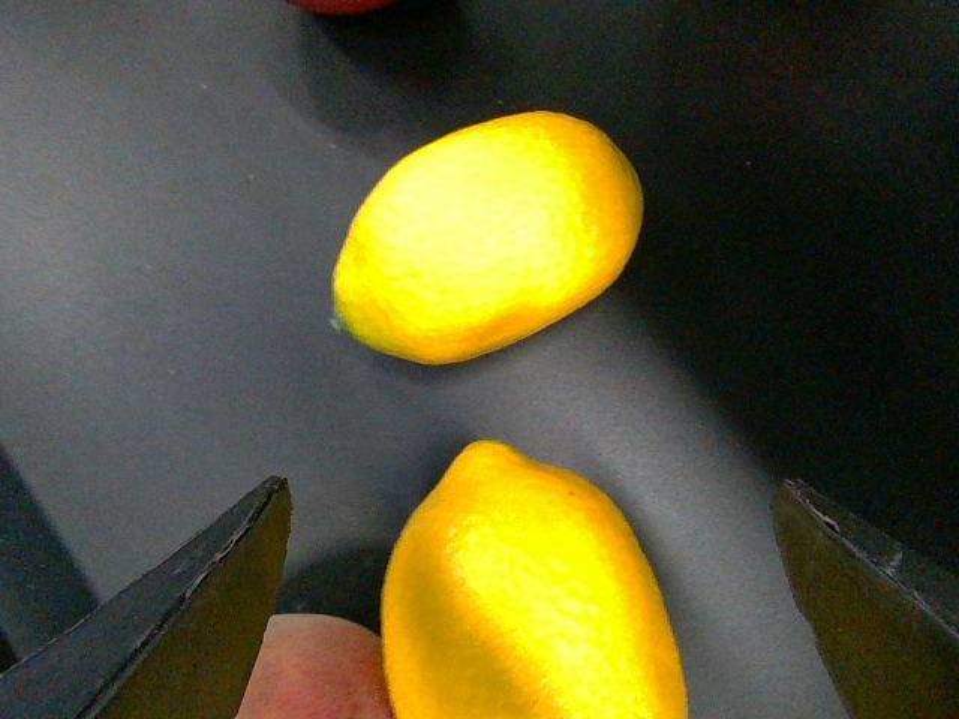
In the gripper frame, how far must I translate up or down so I'm aligned with the pinkish-red fruit at (306, 667)?
Answer: down: 4.5cm
How far does the pinkish-red fruit at (306, 667) sit to either side of the jaws?
Answer: left: 4.4cm
fingertips to the lemon at (534, 592) under 5cm?
Answer: yep
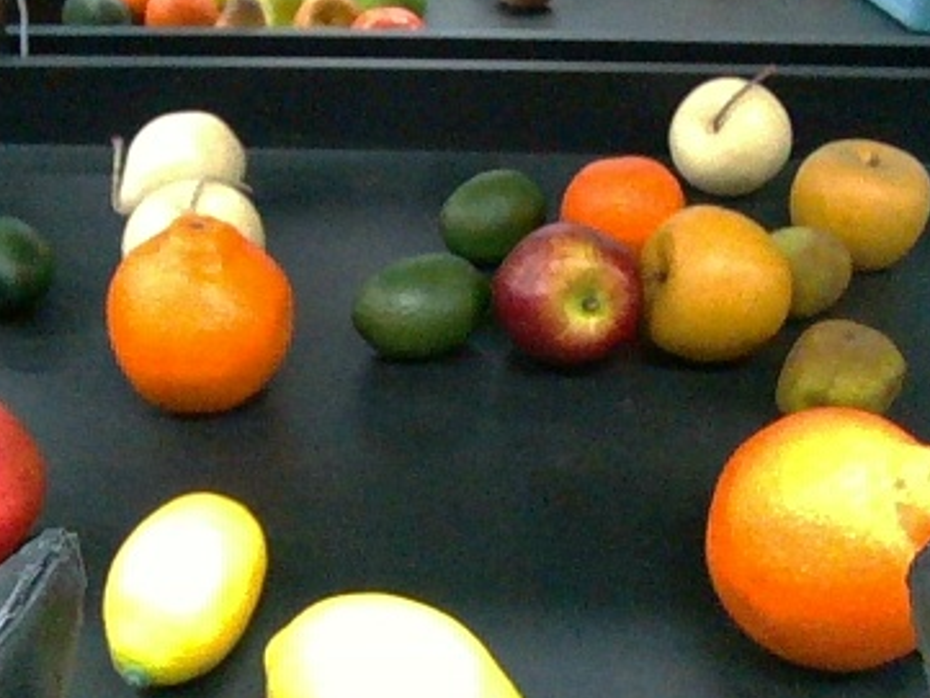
In the gripper frame, how far must I translate up or down so I'm aligned with the fatter lemon at (390, 691)?
Answer: down: 19.9cm
How far does the fatter lemon at (390, 691) sit to either side of the jaws?
Answer: left: 1.4cm
fingertips to the slimmer lemon at (184, 588) under 10cm?
Answer: nope
